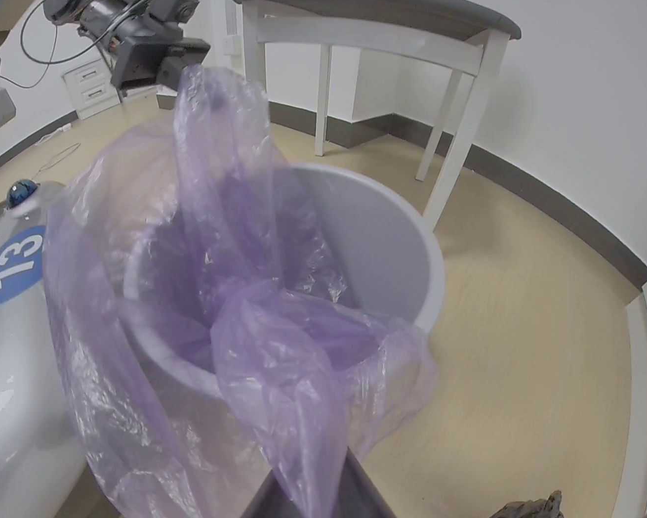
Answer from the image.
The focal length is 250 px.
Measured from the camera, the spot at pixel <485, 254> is 0.556 metres away.
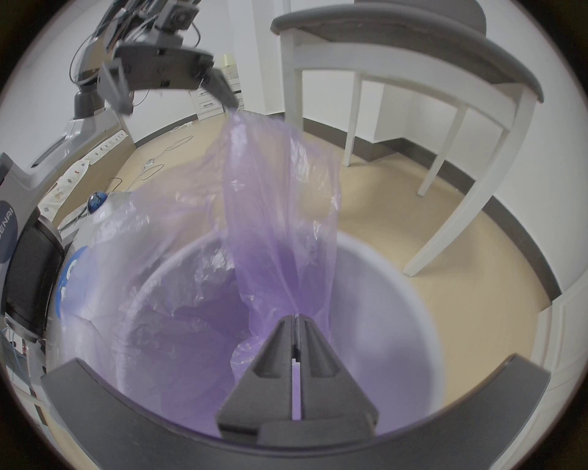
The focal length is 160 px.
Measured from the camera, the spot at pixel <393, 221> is 0.429 metres away.
